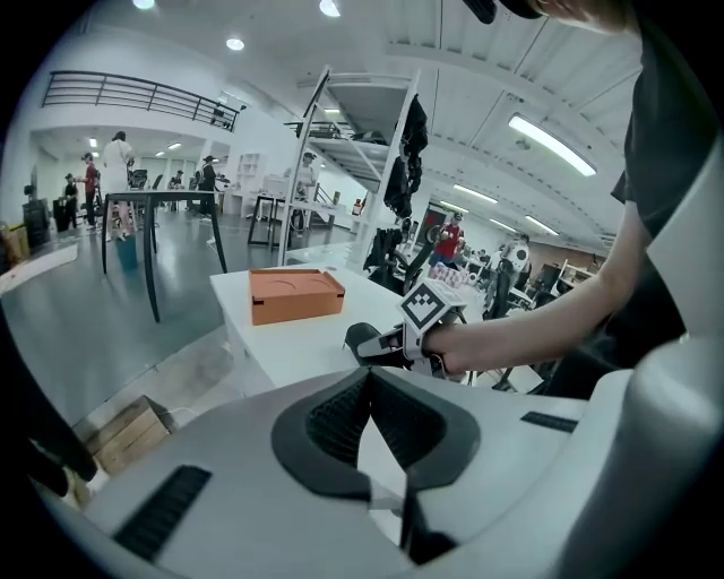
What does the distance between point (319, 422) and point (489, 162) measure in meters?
4.428

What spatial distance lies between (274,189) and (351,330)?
8.149 feet

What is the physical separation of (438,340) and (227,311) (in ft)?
1.573

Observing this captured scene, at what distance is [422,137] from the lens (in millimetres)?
938

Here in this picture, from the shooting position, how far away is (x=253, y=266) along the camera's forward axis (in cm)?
176.3

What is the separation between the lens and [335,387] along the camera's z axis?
80 mm

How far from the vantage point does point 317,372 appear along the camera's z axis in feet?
1.003

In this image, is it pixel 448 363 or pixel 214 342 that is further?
pixel 214 342

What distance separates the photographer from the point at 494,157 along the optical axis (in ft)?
7.911

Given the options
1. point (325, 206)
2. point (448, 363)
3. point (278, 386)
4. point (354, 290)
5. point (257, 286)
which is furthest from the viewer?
point (325, 206)

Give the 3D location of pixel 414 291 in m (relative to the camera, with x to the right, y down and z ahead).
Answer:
(0.076, 0.006, 0.253)

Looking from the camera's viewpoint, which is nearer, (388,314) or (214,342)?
(388,314)

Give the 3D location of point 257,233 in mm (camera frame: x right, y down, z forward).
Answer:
(-1997, -1001, 2811)

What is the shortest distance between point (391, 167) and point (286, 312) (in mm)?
893

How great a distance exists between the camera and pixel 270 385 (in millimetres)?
262

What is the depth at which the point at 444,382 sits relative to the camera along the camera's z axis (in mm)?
82

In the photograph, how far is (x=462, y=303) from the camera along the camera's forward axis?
0.771 ft

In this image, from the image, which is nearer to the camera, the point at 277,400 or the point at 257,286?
the point at 277,400

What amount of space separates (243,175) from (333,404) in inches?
242.55

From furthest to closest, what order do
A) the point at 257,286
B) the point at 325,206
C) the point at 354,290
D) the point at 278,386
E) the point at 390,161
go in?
the point at 325,206 > the point at 390,161 > the point at 354,290 > the point at 257,286 > the point at 278,386

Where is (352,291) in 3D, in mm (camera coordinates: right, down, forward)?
(-49, 17, 687)

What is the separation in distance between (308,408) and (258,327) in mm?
380

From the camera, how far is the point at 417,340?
230mm
